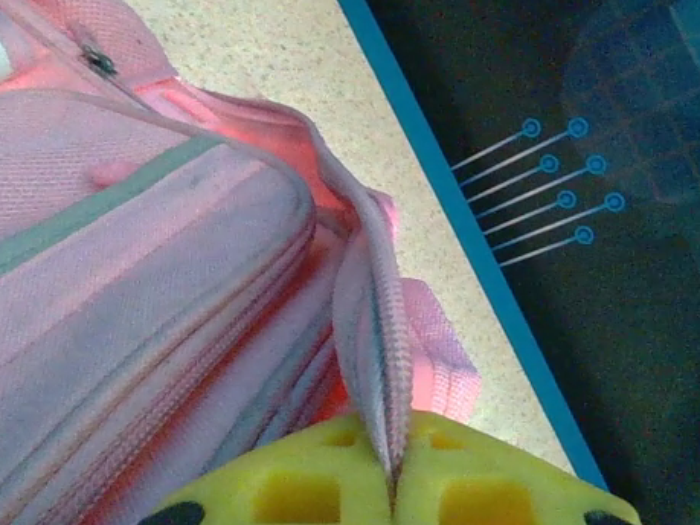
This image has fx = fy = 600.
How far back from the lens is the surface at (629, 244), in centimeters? 52.0 centimeters
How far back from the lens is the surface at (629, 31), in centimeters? 45.8 centimeters
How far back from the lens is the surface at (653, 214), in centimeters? 49.7 centimeters
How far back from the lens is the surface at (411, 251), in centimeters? 51.0 centimeters
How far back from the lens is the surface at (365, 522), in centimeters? 6.3 centimeters
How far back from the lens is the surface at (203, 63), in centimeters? 42.1 centimeters
